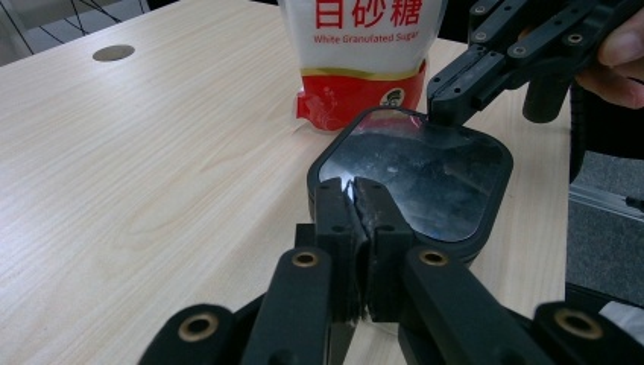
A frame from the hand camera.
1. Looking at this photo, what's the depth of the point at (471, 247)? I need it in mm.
97 mm
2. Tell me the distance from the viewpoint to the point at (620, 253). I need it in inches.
38.0 in
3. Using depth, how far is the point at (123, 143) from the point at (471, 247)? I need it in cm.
29.7 cm
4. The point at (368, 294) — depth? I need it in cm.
7.9 cm
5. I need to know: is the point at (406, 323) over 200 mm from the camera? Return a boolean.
false
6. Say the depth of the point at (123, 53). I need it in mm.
417 mm
